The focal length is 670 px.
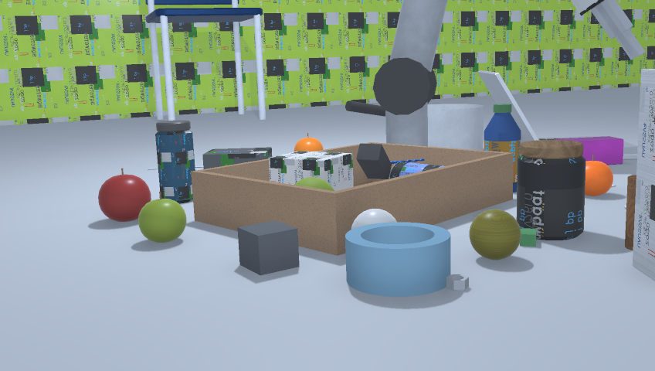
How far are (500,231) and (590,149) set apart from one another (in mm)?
726

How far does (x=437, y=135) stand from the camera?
4.841 ft

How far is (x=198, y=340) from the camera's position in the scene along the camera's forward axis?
564 mm

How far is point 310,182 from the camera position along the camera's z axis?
897mm

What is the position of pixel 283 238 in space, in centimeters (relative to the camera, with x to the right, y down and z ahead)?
(-4.9, 5.8, 74.1)

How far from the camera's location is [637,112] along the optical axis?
251.1cm

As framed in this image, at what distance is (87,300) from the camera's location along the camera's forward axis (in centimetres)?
67.4

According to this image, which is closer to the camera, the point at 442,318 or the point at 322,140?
the point at 442,318

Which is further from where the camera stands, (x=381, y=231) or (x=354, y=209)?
(x=354, y=209)

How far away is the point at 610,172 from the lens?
1.050 m

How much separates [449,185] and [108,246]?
0.470 metres

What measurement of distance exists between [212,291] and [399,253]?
19.7 centimetres

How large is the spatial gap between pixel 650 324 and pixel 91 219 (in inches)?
31.41

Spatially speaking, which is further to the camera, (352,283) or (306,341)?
(352,283)

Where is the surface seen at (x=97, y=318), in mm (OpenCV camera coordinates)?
(-214, 123, 624)

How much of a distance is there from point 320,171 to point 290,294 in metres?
0.314

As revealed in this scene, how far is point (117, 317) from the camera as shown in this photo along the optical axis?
624 millimetres

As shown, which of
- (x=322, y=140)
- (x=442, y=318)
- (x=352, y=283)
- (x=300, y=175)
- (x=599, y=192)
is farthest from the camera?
(x=322, y=140)

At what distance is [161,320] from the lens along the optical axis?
2.008ft

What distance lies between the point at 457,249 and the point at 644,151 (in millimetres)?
234

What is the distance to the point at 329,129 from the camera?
2.313 metres

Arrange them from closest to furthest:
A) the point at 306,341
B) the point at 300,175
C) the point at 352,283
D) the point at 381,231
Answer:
the point at 306,341
the point at 352,283
the point at 381,231
the point at 300,175

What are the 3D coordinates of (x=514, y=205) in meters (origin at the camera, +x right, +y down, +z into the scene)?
(0.285, 0.031, 1.024)
